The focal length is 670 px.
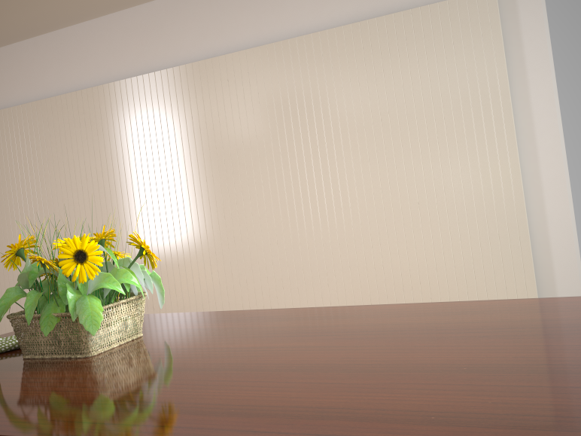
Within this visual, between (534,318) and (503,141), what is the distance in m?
2.65

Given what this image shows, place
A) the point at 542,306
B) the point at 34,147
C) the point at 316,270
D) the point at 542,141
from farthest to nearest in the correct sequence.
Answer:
the point at 34,147 > the point at 316,270 > the point at 542,141 > the point at 542,306

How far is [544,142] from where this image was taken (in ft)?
11.6

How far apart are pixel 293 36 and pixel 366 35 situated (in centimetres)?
50

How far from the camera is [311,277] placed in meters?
4.10

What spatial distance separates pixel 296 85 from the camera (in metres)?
4.03

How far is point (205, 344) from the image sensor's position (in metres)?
1.18

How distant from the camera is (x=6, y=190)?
514 cm

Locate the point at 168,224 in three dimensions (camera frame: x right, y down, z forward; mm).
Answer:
(-828, 40, 4510)

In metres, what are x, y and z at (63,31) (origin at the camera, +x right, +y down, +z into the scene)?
(-1.70, -1.40, 4.85)

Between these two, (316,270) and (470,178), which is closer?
(470,178)

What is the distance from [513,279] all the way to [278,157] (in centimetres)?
153

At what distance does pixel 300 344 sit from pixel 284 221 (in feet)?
10.0

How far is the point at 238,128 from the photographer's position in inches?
166

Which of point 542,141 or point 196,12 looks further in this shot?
point 196,12

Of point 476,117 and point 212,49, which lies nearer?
point 476,117

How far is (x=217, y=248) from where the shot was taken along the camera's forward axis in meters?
4.36

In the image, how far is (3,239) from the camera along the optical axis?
519cm

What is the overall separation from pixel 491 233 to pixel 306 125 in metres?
1.24

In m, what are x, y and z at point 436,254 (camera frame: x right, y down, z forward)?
(0.82, 0.20, 3.76)

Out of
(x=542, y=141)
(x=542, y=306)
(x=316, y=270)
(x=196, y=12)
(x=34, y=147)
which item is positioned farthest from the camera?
(x=34, y=147)

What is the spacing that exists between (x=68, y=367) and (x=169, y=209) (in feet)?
11.2

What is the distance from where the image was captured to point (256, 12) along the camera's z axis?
418 cm
